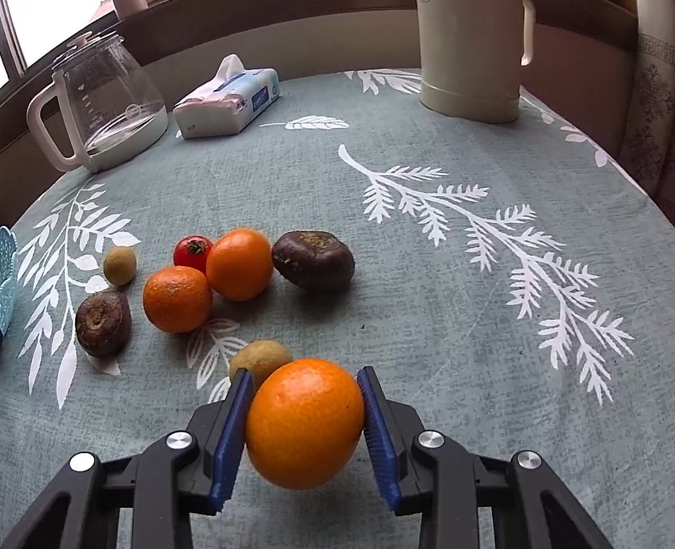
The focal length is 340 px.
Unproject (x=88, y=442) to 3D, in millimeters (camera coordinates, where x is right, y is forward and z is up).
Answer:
(-131, 126, -89)

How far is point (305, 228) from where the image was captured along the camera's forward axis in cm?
22.1

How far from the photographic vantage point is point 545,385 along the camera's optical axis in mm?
130

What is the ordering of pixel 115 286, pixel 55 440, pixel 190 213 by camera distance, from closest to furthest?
pixel 55 440 → pixel 115 286 → pixel 190 213

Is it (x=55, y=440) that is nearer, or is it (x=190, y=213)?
(x=55, y=440)

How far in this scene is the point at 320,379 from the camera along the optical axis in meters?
0.10

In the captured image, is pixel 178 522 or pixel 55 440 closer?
pixel 178 522

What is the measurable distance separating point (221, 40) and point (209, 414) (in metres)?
0.63

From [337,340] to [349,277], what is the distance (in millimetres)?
33

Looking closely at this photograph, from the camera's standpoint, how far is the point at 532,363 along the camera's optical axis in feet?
0.46

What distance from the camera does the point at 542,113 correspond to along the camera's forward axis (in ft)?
1.09

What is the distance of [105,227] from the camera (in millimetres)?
263

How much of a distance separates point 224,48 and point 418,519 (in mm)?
681

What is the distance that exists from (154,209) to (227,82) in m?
0.21

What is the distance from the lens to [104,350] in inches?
6.26

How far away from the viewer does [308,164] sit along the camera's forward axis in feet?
0.90

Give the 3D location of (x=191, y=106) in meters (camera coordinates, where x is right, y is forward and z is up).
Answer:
(-0.169, 0.340, 0.206)
